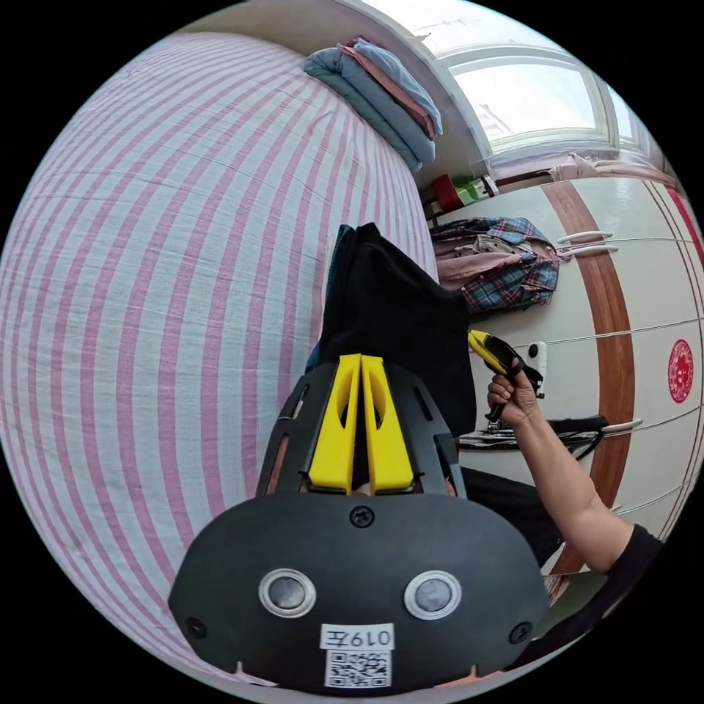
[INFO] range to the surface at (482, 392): 101.3 cm
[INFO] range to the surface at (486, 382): 101.6 cm
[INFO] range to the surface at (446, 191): 109.8 cm
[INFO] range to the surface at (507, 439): 84.6 cm
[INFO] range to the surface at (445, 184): 108.2 cm
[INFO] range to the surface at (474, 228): 87.2 cm
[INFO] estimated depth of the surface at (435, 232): 105.5 cm
